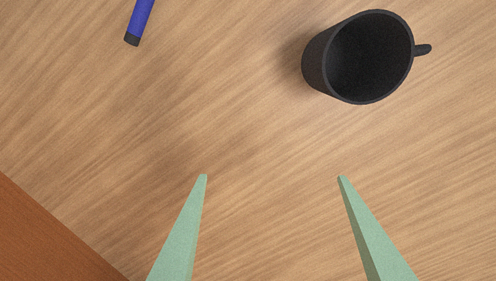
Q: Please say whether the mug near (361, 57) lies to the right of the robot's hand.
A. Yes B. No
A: A
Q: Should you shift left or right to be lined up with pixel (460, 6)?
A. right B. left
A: A
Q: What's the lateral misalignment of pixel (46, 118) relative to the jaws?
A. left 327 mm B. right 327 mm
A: A
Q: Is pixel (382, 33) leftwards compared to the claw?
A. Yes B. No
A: B
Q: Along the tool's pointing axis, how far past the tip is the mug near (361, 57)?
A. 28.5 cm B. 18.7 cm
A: B
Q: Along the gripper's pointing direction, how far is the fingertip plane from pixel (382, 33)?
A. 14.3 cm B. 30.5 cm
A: A
